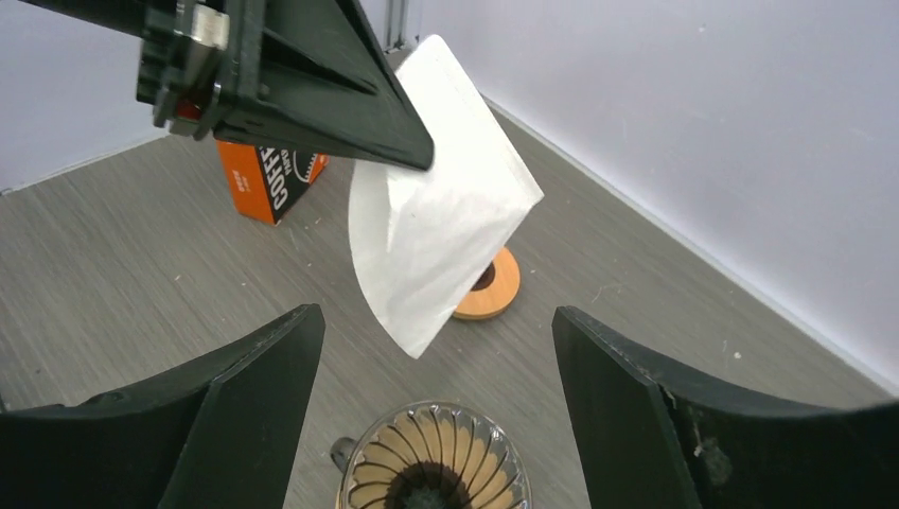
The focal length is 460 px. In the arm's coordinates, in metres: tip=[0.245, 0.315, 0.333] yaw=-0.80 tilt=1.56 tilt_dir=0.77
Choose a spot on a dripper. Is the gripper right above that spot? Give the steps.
Dripper: pixel (435, 467)
Where the gripper would land: (394, 480)
Error right in the picture ≈ 0.027 m
Error up in the picture ≈ 0.010 m
Picture right, in the arm's axes = (cos(yaw), sin(yaw)) = (cos(-0.80), sin(-0.80)) = (0.697, -0.717)
Picture up, in the arm's axes = (-sin(yaw), cos(yaw)) = (0.717, 0.697)
Move = error right × picture right + error up × picture up = 0.027 × (0.697, -0.717) + 0.010 × (0.717, 0.697) = (0.026, -0.012) m
New position = tip + move = (0.245, 0.315) + (0.026, -0.012) = (0.271, 0.303) m
Distance to move = √(0.026² + (-0.012)²) = 0.029 m
Lined up (within 0.02 m)? 0.029 ≥ 0.02, so no
